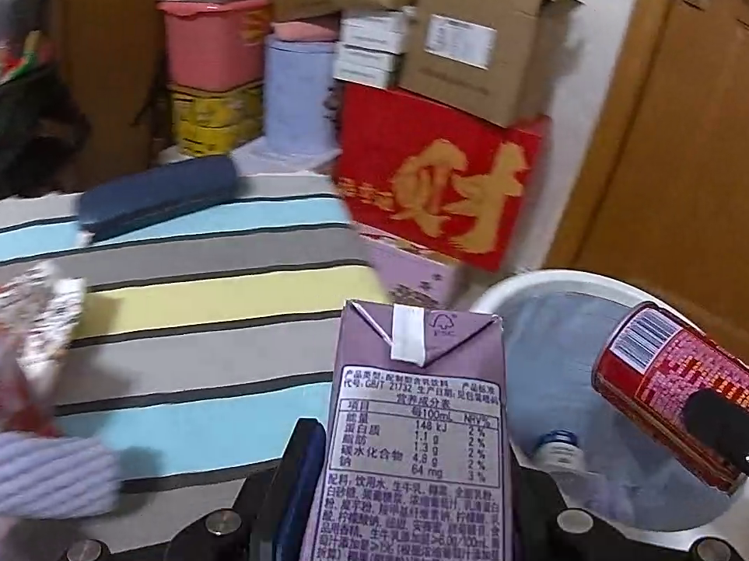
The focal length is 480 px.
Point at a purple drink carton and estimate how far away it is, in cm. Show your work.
Pixel: (418, 374)
Opposite edges: (324, 463), (510, 481)
Apparent span = sqrt((510 - 324)^2 + (481 - 463)^2) = 187 px
True span: about 3.4 cm
Distance from the camera = focal length * true span / apparent span = 480 * 3.4 / 187 = 8.7 cm
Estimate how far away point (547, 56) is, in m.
0.718
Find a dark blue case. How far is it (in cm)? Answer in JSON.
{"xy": [159, 198], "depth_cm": 33.4}
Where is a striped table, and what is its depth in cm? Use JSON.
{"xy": [220, 306], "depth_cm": 28.6}
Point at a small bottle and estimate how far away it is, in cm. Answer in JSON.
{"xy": [556, 450], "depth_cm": 37.5}
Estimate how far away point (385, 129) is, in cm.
87.0
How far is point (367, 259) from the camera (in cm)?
35.1
